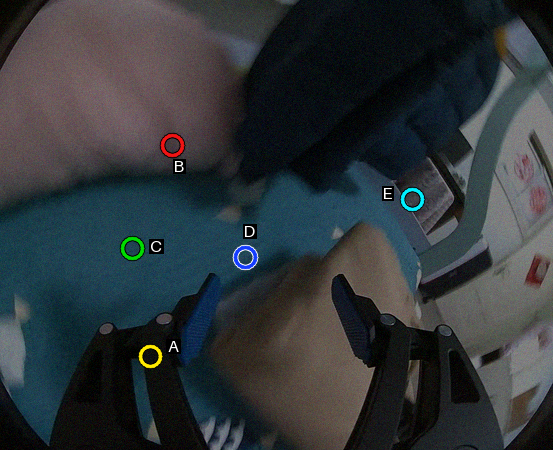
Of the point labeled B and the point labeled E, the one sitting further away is the point labeled E.
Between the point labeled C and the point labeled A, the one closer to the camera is the point labeled A.
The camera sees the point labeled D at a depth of 30.8 centimeters.
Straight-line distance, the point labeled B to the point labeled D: 18.9 centimeters.
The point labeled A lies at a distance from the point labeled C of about 22.1 centimeters.
